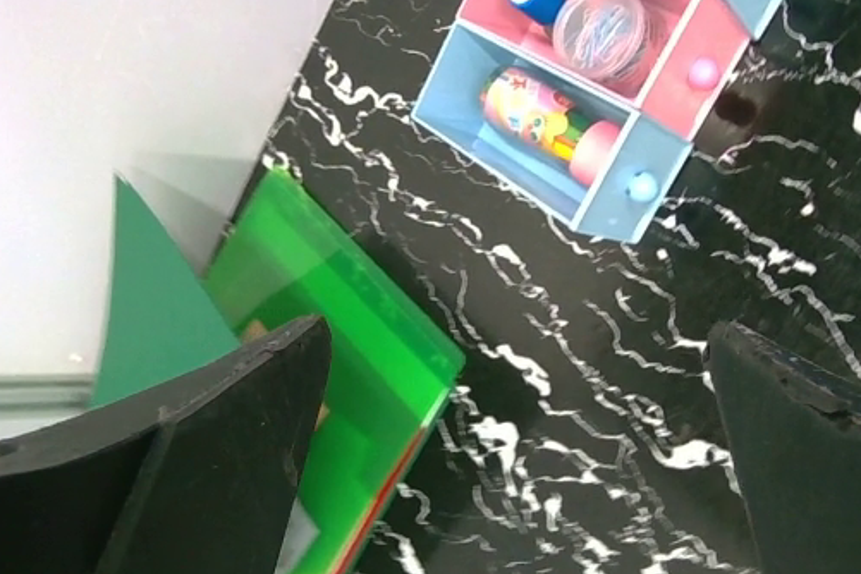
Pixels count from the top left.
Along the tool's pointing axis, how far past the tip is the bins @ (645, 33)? I'd say 28 centimeters.
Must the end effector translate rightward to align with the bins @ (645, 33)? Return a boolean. True
